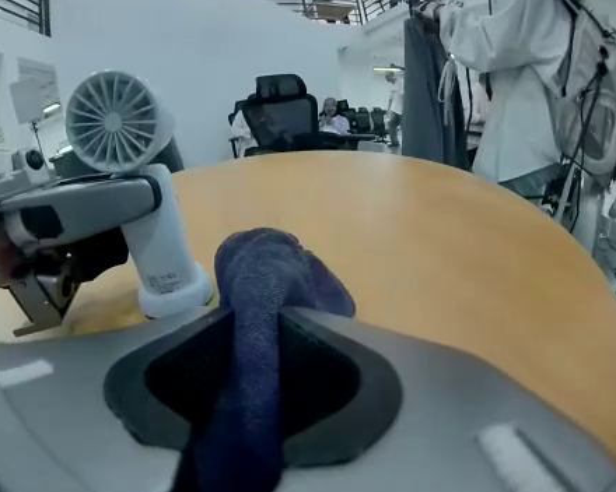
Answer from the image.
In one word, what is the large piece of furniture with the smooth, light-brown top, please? Table
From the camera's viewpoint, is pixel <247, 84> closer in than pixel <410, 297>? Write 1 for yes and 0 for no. 0
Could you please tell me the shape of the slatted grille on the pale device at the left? Round, like a disc
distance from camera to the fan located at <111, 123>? 7.0 cm or so.
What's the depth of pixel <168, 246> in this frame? 12.6 cm or so.
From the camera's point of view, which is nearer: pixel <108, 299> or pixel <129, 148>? That would be pixel <129, 148>.
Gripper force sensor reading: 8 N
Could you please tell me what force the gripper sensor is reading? The gripper force sensor is reading 8 N.
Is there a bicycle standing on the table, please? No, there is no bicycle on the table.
